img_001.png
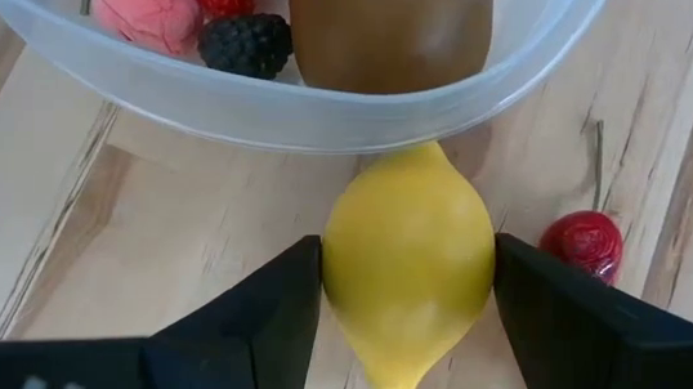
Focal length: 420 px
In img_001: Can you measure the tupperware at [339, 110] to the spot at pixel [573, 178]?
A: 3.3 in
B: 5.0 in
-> A
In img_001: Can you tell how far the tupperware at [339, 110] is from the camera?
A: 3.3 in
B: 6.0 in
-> A
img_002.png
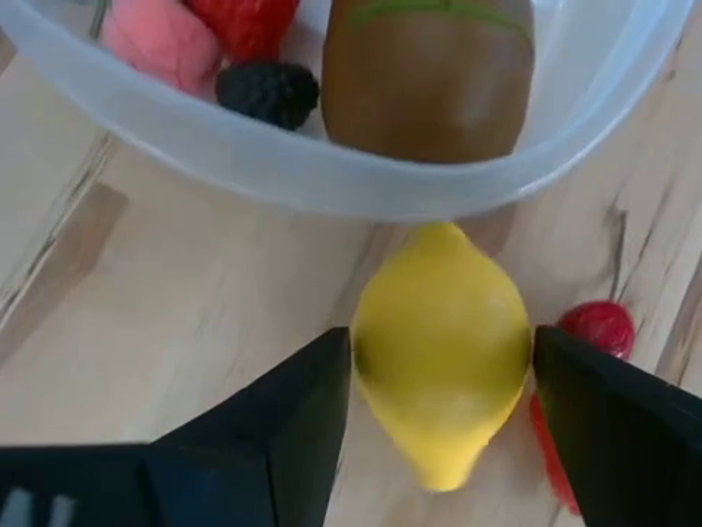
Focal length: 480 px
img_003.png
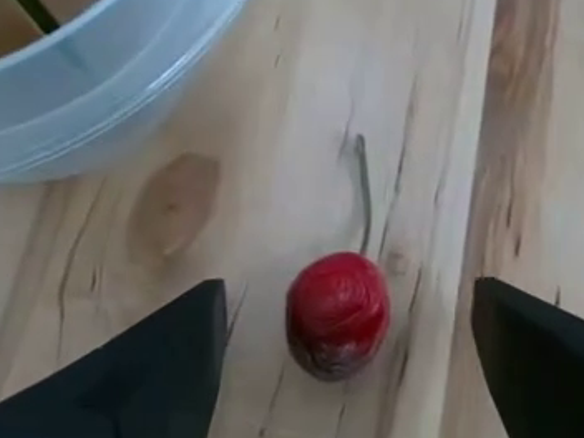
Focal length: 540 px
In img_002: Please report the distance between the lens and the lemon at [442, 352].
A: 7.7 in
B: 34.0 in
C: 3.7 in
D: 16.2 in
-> C
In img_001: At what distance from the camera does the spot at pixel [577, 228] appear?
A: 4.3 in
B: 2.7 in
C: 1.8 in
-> A
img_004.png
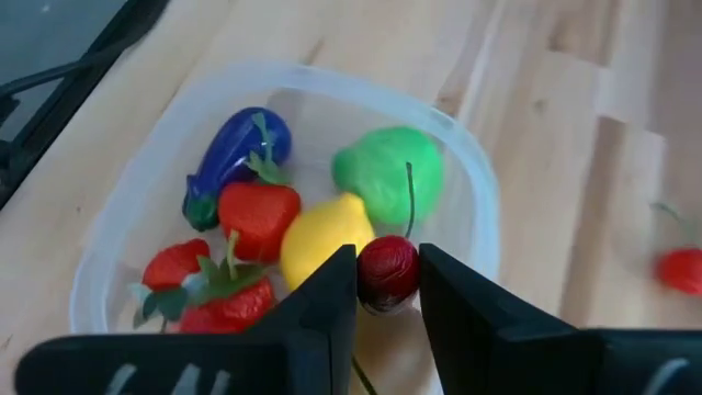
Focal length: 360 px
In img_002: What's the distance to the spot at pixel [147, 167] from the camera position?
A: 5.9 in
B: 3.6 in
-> A
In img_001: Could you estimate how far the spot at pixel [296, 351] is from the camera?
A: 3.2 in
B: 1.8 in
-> A
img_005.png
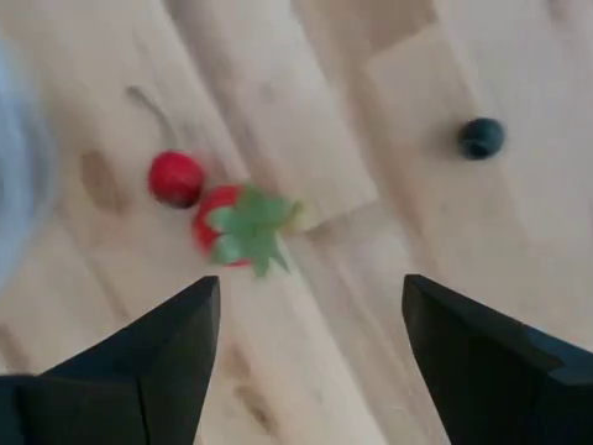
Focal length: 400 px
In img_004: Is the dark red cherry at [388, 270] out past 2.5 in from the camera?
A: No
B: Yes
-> B
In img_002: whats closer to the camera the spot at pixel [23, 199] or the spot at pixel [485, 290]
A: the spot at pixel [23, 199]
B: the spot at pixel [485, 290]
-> B
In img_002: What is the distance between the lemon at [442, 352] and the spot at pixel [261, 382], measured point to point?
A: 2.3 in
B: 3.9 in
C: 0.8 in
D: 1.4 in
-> D
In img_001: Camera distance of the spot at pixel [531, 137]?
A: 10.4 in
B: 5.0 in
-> B
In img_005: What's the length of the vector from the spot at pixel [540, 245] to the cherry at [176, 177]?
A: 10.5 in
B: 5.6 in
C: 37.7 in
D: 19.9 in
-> B
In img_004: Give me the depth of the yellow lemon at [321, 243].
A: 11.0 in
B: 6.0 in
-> B
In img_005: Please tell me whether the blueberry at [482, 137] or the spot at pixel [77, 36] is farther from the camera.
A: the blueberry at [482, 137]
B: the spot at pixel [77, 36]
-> B
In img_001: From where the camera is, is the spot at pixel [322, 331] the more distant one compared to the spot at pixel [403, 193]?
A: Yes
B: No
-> A
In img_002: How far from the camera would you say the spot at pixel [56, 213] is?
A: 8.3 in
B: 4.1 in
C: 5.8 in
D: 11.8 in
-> C
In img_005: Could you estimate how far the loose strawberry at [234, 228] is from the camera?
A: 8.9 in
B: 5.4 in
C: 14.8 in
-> B
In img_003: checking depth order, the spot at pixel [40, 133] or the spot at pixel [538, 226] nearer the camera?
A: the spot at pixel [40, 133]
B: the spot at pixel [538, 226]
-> A
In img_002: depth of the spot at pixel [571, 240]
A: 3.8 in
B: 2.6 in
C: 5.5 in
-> C
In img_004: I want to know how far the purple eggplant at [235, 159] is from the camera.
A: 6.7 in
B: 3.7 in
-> A
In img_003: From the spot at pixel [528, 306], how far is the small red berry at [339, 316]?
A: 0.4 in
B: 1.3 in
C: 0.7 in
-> B
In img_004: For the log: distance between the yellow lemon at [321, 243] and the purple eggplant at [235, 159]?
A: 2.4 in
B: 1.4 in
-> A
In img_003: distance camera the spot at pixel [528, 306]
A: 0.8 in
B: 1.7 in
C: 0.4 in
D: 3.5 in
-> D
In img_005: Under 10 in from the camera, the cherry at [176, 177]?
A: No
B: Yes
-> B
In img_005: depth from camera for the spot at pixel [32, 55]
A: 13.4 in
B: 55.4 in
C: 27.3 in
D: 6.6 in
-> D
